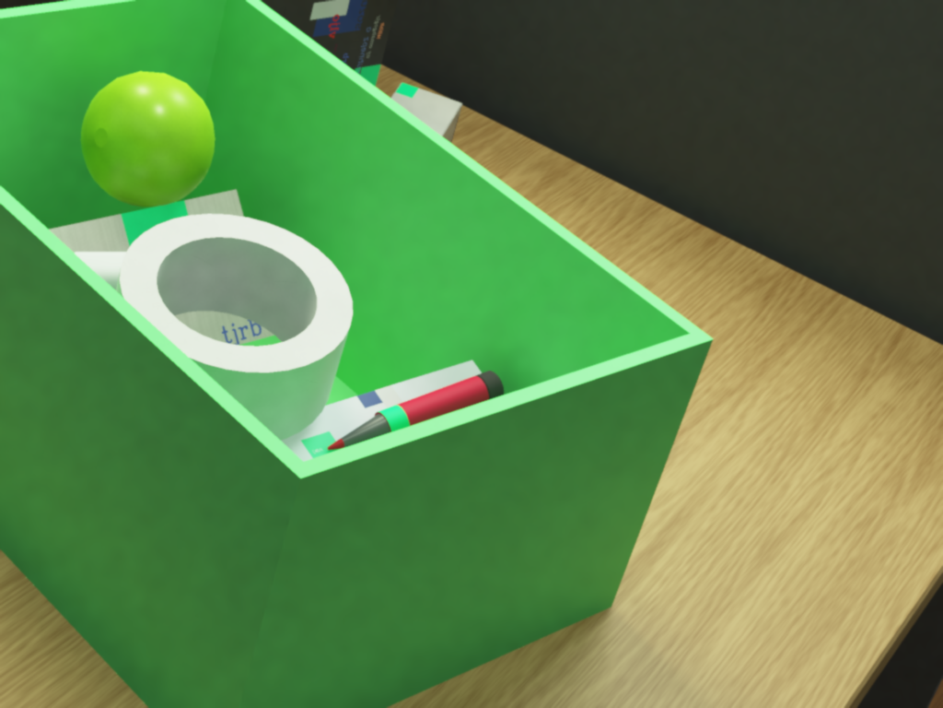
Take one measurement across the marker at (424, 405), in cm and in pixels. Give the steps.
Real span ≈ 8.2 cm
Edges: (349, 431), (500, 381)
Span in the image = sqrt((500 - 349)^2 + (431 - 381)^2) = 159 px
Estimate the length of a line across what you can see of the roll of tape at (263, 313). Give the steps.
Real span ≈ 11.2 cm
Edges: (164, 222), (334, 377)
Span in the image = sqrt((334 - 164)^2 + (377 - 222)^2) = 230 px
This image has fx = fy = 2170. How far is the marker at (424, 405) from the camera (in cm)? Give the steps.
Distance = focal length * real span / span in the image = 2170 * 8.2 / 159 = 111.9 cm
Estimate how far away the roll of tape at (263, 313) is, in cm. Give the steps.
Distance = focal length * real span / span in the image = 2170 * 11.2 / 230 = 105.7 cm
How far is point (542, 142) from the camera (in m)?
1.570
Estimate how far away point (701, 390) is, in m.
1.329
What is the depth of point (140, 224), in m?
1.152
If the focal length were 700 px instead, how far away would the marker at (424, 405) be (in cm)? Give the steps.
Distance = focal length * real span / span in the image = 700 * 8.2 / 159 = 36.1 cm
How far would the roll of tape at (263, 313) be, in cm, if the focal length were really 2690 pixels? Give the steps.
Distance = focal length * real span / span in the image = 2690 * 11.2 / 230 = 131.0 cm
